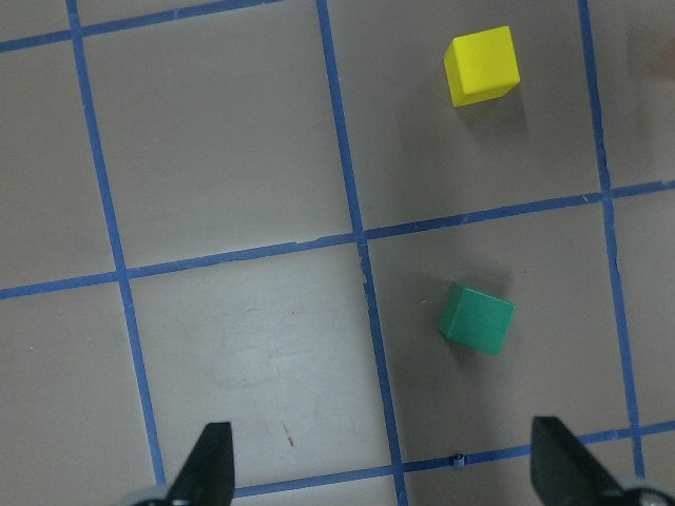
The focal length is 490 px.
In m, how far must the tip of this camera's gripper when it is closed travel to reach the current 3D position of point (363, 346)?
0.33

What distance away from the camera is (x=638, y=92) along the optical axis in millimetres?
465

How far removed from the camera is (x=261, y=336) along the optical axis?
19.13 inches

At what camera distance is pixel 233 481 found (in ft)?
0.49

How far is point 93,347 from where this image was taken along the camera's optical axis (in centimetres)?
48.9

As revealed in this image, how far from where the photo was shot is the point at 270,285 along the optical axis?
0.48 meters

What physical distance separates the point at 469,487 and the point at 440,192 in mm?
298

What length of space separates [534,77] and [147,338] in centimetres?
45.5

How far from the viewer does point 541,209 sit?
18.65 inches

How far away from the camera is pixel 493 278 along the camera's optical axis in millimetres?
479

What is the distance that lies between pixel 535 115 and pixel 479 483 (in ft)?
1.21

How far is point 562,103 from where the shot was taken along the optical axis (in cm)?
46.7

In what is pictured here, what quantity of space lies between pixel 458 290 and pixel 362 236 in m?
0.10

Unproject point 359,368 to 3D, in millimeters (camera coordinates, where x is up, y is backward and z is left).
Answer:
(-113, -487, -19)

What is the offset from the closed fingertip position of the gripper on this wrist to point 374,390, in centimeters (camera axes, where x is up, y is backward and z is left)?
(-7.8, -32.7, -2.2)

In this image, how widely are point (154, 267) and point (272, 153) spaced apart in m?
0.16

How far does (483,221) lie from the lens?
475 mm

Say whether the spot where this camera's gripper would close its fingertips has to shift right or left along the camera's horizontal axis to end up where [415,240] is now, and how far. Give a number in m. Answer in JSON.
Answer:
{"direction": "right", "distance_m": 0.061}

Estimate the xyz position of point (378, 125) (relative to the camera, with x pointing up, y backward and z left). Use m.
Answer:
(0.124, -0.471, -0.036)

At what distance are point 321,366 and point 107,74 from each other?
1.157 ft

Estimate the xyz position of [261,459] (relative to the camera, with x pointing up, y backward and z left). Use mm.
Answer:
(-206, -494, 80)

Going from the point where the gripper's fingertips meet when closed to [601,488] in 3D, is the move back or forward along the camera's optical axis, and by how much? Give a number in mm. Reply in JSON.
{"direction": "back", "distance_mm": 51}
